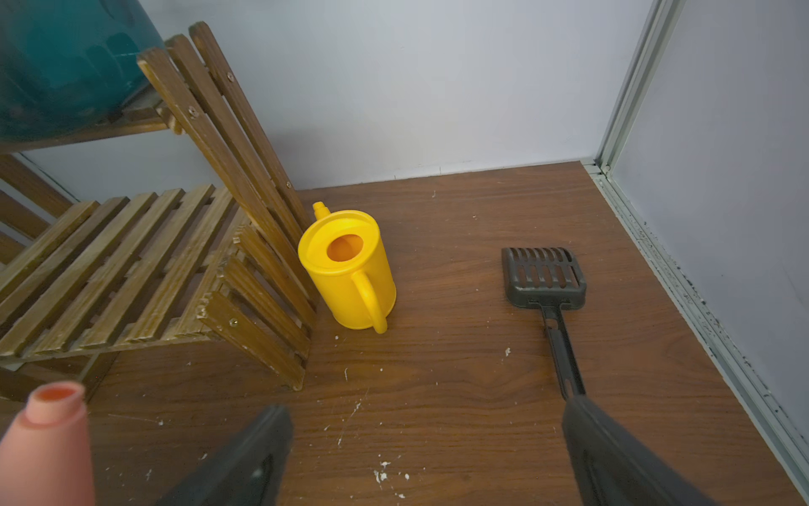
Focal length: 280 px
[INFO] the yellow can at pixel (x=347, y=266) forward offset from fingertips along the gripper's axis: 200 mm.
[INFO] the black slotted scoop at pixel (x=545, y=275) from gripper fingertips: 308 mm.
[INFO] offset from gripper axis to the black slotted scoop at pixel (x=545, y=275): Right: 158 mm and down: 93 mm.
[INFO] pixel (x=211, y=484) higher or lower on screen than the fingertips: Lower.
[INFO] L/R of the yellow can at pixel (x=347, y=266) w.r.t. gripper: Left.
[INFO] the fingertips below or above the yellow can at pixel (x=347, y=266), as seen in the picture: Below.
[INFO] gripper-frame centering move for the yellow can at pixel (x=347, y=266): Left: 77 mm and down: 57 mm.
